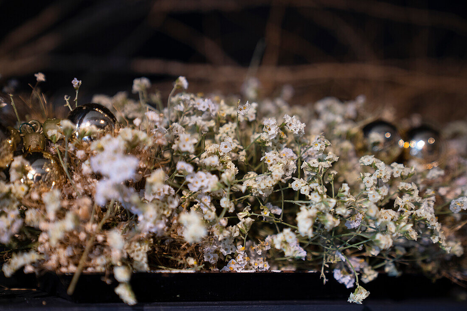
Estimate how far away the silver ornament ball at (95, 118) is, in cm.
31.1
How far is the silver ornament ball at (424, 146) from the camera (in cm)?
39.3
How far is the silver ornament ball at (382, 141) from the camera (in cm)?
38.3
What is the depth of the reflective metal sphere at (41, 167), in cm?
30.1
